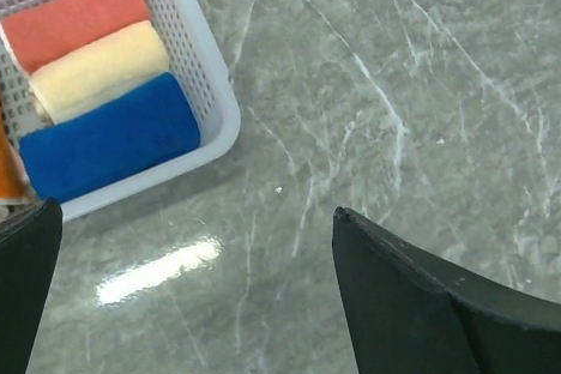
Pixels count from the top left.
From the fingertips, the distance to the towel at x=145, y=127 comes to 27.8 cm.
